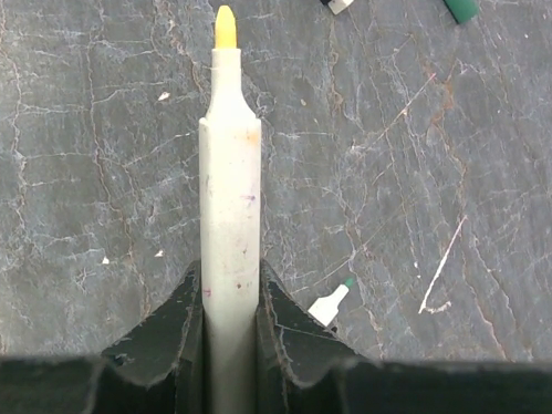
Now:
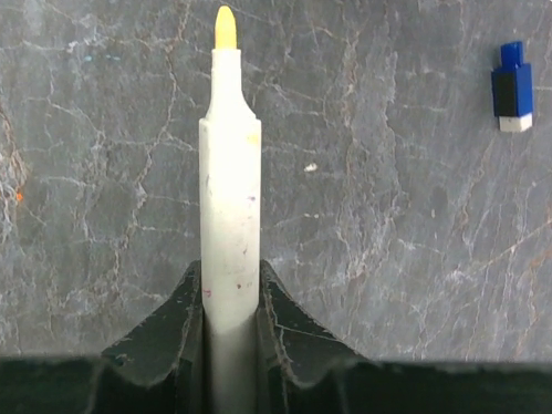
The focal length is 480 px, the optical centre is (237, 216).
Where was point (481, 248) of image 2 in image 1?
[370, 119]
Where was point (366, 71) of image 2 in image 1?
[180, 6]
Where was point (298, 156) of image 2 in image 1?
[147, 90]
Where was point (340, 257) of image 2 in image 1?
hidden
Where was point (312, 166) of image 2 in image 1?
[164, 94]
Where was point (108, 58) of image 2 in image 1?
out of view
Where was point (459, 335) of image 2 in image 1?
[388, 204]
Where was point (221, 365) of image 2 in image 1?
moved
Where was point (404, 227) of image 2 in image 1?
[279, 121]
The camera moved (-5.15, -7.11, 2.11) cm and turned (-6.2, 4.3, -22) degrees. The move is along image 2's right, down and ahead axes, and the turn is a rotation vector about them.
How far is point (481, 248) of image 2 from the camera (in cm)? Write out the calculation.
In image 1: (370, 119)
Lens distortion: small
Corrected for the turn = (370, 119) rotated by (6.2, -4.3, 22) degrees = (372, 118)
Disparity in y = 118 - 248 = -130 px
Pixels from centre = 118 - 216 = -98 px
Depth = (focal length * move down - pixels from centre * move ahead) / disparity = (480 * (-7.11) - (-98) * 2.11) / (-130) = (-3412.8 - (-206.78)) / (-130) = -3206.02 / (-130) = 24.7 cm
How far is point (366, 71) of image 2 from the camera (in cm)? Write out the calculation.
In image 1: (180, 6)
Lens distortion: small
Corrected for the turn = (180, 6) rotated by (6.2, -4.3, 22) degrees = (238, -73)
Disparity in y = -73 - 71 = -144 px
Pixels from centre = -73 - 216 = -289 px
Depth = (focal length * move down - pixels from centre * move ahead) / disparity = (480 * (-7.11) - (-289) * 2.11) / (-144) = (-3412.8 - (-609.79)) / (-144) = -2803.01 / (-144) = 19.5 cm
